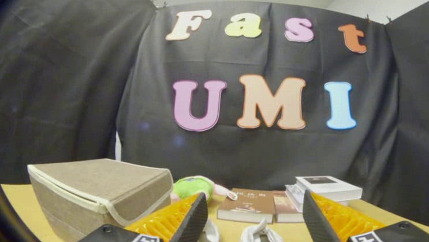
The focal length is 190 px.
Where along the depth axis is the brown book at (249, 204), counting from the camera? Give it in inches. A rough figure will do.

22 inches.

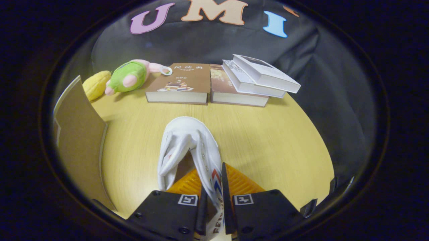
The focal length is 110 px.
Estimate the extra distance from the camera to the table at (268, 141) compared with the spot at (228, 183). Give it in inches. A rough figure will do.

6 inches.

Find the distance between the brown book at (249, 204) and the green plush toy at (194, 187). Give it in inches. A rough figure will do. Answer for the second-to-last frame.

8 inches.

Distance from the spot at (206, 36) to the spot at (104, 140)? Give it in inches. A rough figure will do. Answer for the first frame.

39 inches.

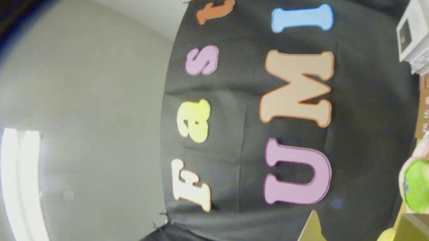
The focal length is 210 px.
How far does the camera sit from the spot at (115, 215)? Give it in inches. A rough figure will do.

51 inches.

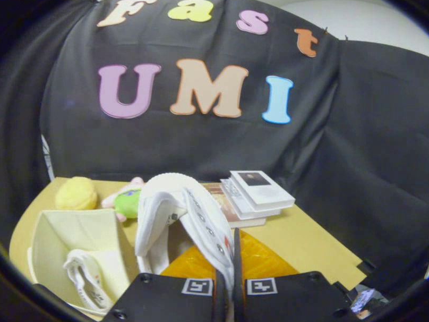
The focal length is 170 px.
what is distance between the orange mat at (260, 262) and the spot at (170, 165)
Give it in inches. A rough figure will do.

35 inches.

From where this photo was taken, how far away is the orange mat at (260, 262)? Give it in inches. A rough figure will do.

3 inches.

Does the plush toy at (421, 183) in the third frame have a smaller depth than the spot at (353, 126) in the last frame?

Yes.

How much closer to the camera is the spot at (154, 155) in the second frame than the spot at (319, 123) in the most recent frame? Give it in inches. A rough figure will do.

31 inches.

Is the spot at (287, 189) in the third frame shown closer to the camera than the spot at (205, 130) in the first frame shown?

Yes.

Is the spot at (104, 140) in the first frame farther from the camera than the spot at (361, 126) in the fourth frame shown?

Yes.

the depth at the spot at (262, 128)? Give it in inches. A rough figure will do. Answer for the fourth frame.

38 inches.

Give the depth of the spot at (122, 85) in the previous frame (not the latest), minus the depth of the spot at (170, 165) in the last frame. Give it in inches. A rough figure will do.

26 inches.

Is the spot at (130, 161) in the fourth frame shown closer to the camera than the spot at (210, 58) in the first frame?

Yes.

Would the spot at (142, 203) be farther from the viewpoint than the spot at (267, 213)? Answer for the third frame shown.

Yes.

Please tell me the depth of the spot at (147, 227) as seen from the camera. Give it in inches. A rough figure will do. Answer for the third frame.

55 inches.

